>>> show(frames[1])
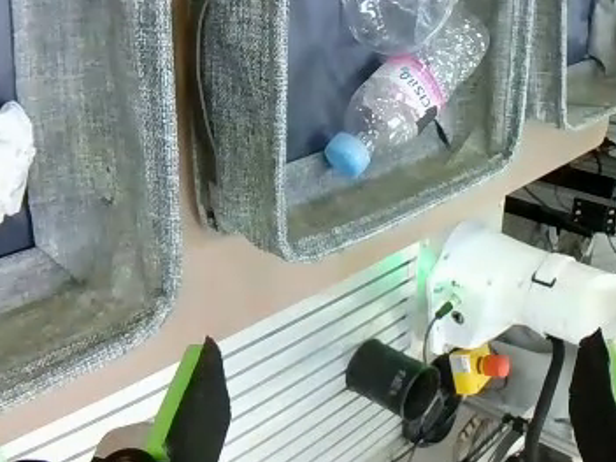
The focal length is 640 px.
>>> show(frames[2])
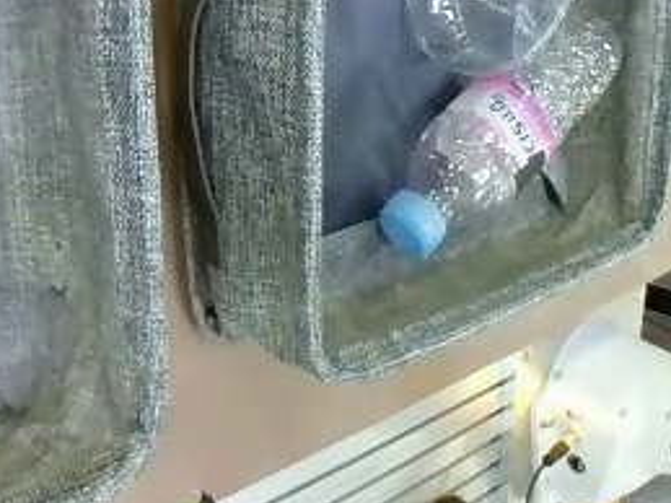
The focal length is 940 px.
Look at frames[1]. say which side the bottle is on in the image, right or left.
right
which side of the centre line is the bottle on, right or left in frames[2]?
right
